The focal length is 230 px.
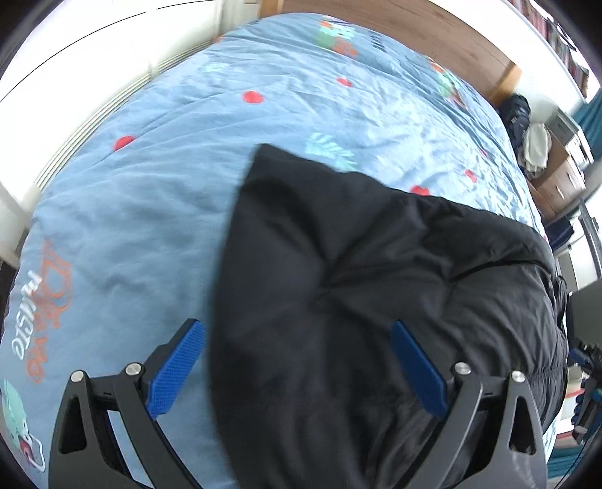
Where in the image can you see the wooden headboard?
[414, 34]

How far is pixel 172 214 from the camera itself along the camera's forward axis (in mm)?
229

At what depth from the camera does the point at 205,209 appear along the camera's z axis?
0.239 m

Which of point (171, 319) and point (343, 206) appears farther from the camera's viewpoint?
point (171, 319)

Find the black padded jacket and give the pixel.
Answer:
(376, 293)

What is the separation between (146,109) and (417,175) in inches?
20.20

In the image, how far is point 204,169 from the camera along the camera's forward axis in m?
0.263

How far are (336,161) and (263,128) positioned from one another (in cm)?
12.4

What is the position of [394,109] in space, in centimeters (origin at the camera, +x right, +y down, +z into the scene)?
(24.3, -36.1, 46.2)

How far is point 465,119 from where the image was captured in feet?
1.940

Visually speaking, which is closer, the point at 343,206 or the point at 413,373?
the point at 413,373

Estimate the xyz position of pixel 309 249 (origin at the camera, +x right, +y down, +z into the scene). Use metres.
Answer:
(0.008, -0.002, 0.150)

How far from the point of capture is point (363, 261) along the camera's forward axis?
0.149m

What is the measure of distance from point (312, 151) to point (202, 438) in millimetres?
371

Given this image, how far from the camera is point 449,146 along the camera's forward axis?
45.0 cm

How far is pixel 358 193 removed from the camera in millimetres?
157

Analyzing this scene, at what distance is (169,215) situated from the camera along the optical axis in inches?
8.96

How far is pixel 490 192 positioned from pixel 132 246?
2.336 feet

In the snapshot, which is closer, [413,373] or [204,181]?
[413,373]

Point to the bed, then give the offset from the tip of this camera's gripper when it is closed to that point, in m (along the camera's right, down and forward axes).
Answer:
(124, 210), offset (-0.212, -0.086, 0.090)
